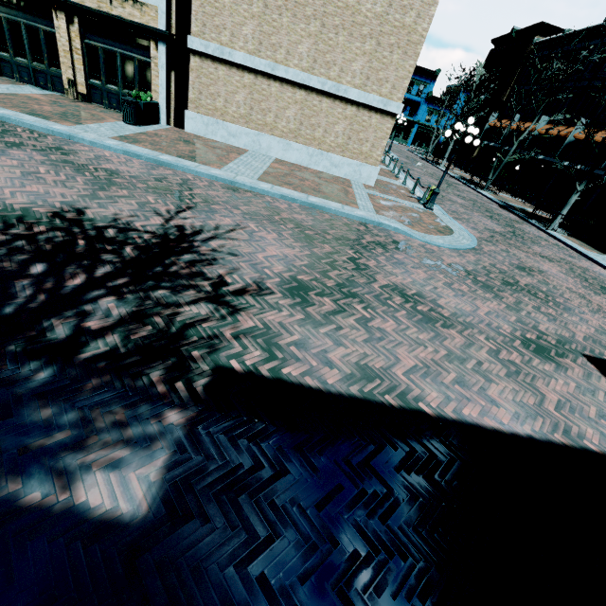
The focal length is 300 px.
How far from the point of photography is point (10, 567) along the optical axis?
1959 millimetres

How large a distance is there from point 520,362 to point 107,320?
672cm

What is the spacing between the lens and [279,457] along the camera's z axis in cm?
298

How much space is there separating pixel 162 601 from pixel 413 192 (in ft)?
57.2

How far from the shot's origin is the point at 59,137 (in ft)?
30.1

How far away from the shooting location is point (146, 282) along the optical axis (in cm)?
465

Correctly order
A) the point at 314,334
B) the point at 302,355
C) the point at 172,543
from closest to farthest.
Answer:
the point at 172,543 < the point at 302,355 < the point at 314,334

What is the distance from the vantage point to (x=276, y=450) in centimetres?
304

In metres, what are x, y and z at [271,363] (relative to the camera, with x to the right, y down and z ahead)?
(-0.41, 0.79, 3.96)

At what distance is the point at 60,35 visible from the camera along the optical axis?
1259cm

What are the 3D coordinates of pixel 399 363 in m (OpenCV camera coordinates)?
(1.47, 0.92, 4.63)

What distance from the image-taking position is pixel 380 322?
213 inches

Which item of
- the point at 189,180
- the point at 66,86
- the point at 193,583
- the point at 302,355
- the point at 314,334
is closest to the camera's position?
the point at 193,583

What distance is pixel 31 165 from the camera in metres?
7.07

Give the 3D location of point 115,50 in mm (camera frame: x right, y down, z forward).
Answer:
(-7991, -10729, 12883)

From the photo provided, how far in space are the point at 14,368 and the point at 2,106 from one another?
39.8ft

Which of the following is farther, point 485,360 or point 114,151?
point 114,151

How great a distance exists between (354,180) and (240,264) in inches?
442

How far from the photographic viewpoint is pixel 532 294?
8648mm

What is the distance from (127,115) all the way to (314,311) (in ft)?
41.1

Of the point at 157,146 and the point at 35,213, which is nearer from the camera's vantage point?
the point at 35,213

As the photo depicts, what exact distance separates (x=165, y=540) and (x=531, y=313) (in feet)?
28.2

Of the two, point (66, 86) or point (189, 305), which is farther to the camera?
point (66, 86)
